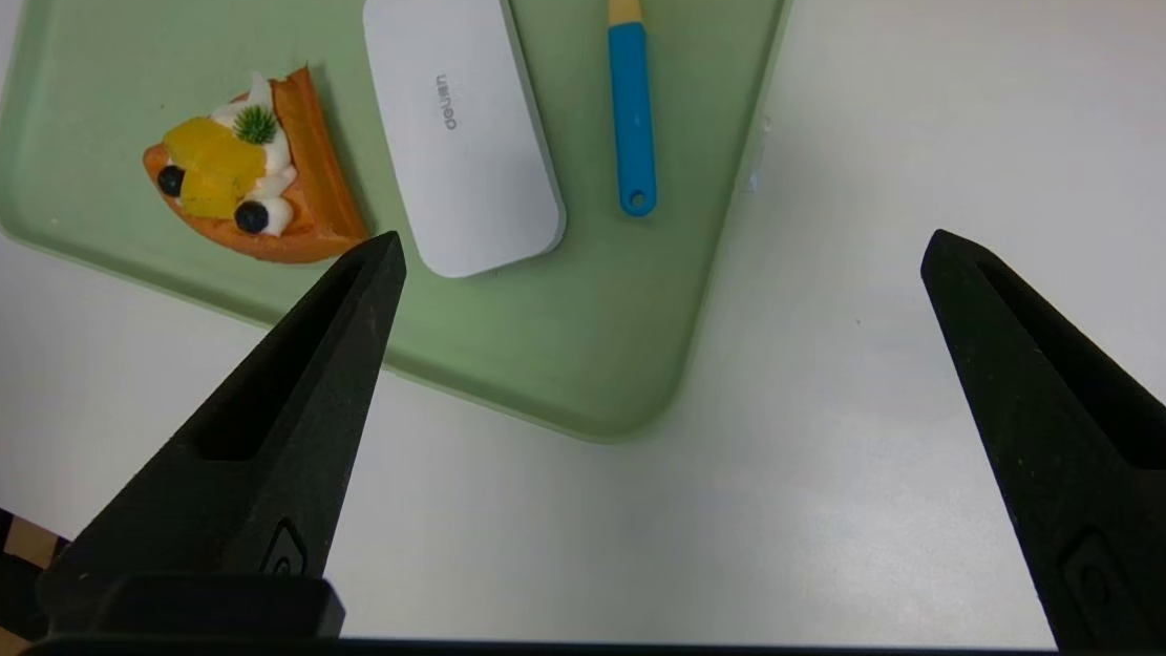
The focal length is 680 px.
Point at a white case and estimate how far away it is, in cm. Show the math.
Location: (462, 109)
Endpoints: (385, 133), (532, 93)
Apparent span = √((532 - 385)² + (133 - 93)²) = 152 px
True span ≈ 6.3 cm
Depth = focal length × true span / apparent span = 680 × 6.3 / 152 = 28.2 cm
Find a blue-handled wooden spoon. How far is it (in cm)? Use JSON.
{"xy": [629, 68], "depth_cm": 26.7}
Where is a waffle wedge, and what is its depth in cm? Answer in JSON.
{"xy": [246, 175], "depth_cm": 27.0}
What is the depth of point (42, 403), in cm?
35.8
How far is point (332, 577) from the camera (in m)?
0.313
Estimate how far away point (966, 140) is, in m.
0.254
